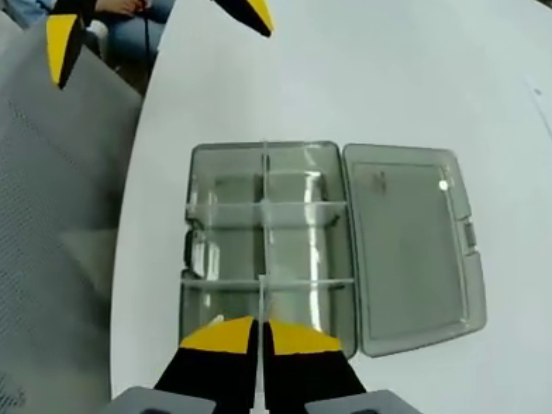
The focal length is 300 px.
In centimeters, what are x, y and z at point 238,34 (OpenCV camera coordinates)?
(-4.7, -22.5, 34.2)

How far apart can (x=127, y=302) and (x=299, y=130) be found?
226 millimetres

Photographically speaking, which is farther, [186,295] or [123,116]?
[123,116]

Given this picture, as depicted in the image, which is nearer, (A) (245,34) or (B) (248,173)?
(B) (248,173)

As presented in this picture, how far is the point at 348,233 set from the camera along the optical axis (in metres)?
0.21

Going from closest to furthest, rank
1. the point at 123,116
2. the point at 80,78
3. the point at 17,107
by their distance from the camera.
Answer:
the point at 17,107, the point at 80,78, the point at 123,116

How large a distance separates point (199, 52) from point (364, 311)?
1.108 ft

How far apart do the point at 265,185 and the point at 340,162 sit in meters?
0.06

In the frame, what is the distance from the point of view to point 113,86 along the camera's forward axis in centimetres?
26.6

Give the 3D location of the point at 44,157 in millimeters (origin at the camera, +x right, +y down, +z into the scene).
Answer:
(-210, -42, 208)

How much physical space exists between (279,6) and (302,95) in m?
0.19

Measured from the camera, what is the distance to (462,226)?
0.725 feet

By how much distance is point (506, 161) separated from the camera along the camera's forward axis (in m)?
0.28

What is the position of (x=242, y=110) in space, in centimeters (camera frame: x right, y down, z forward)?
(-3.4, -9.9, 29.4)

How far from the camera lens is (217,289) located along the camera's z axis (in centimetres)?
22.8

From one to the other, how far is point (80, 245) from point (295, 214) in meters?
0.20

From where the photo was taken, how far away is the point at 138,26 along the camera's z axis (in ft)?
2.44

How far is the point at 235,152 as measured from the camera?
230 mm

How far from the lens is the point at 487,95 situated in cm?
31.3

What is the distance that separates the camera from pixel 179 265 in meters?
0.24

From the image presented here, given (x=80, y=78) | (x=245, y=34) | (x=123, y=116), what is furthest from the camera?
(x=245, y=34)

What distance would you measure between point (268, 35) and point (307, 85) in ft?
0.44

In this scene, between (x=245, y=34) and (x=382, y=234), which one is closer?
(x=382, y=234)
